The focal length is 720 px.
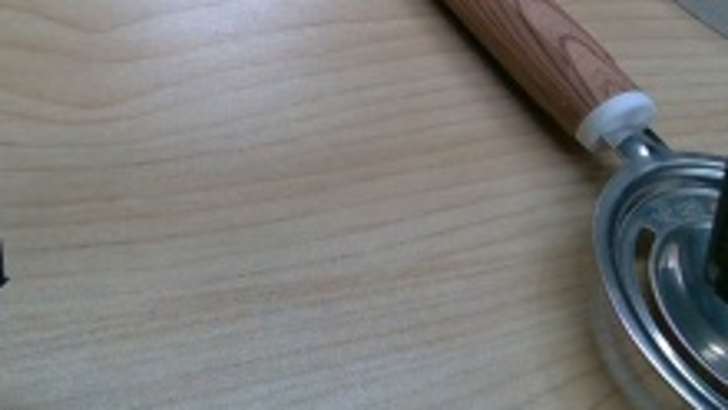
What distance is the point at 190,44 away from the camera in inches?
6.55

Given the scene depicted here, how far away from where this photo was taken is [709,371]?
0.137m

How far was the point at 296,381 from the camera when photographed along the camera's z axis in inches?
4.93

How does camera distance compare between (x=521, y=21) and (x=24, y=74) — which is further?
(x=521, y=21)

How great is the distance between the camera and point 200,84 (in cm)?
15.9

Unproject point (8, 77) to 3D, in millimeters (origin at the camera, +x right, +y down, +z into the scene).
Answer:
(-77, -27, 145)

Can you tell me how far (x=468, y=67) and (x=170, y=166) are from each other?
8.5 centimetres

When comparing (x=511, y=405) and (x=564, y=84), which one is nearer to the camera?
(x=511, y=405)

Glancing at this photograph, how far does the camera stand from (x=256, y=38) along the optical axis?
17.4cm

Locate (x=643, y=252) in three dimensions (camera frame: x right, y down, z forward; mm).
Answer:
(54, 9, 150)

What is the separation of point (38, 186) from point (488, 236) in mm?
92

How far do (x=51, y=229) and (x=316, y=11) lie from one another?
9.3 cm

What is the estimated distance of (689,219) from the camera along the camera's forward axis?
148 millimetres

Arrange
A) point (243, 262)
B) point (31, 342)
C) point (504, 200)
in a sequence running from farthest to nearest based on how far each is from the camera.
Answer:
point (504, 200) > point (243, 262) > point (31, 342)

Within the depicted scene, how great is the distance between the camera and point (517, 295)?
14.9 centimetres

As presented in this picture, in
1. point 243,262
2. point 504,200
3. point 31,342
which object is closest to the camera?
point 31,342

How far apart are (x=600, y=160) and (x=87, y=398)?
0.421 feet

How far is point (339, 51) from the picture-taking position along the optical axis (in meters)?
0.180

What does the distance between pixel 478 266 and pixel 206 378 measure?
0.060 meters

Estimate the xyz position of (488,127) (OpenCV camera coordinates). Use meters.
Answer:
(0.029, -0.019, 0.177)

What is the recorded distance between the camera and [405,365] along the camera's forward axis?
13.3cm

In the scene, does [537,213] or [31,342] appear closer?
[31,342]
